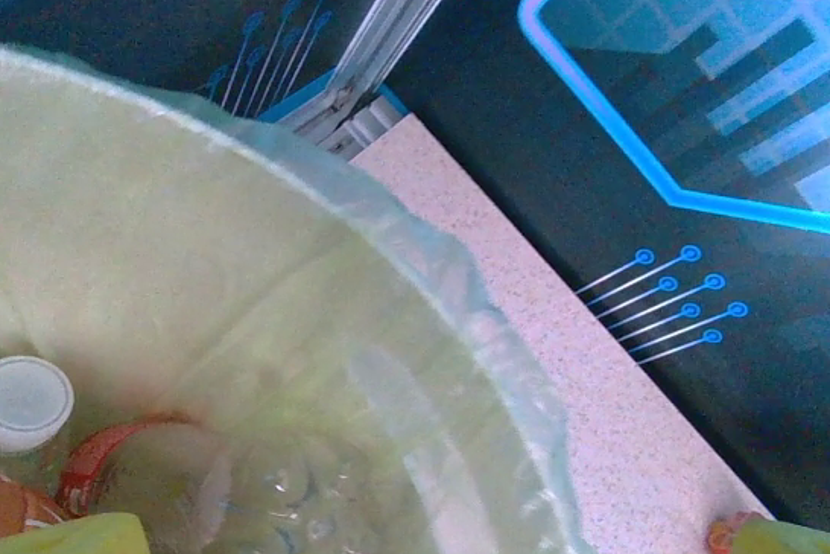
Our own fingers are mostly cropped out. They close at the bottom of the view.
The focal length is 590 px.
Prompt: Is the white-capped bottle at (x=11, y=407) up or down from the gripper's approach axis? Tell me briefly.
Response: Move down.

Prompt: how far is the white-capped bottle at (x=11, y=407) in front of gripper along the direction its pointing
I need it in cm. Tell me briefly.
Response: About 10.1 centimetres along the axis.

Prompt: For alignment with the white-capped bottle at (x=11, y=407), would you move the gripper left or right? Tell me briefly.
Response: Left, as far as I can tell.

